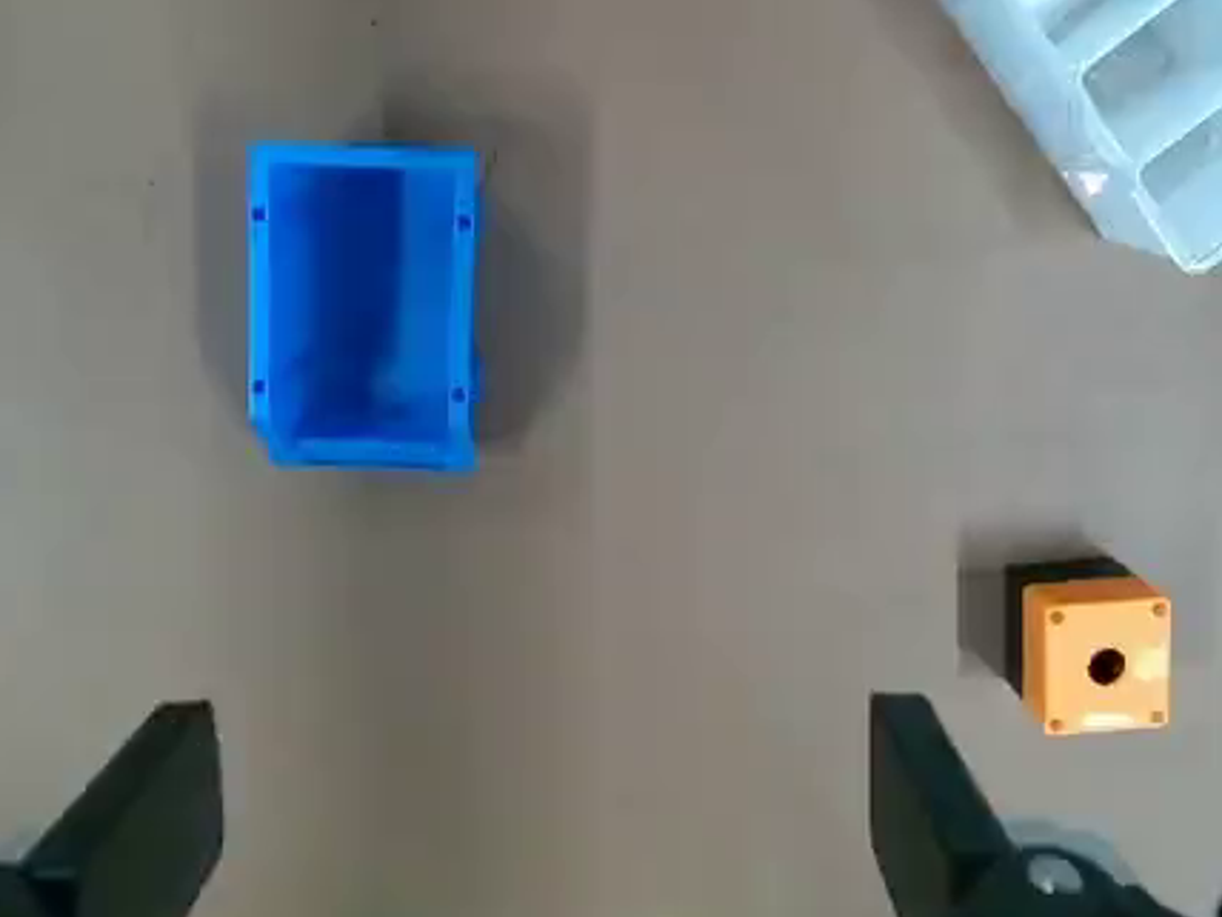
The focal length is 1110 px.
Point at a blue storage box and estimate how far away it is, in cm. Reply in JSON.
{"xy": [361, 232], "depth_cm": 62.7}
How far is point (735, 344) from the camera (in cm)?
64.4
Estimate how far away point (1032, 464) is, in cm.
65.6
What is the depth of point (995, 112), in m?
0.625
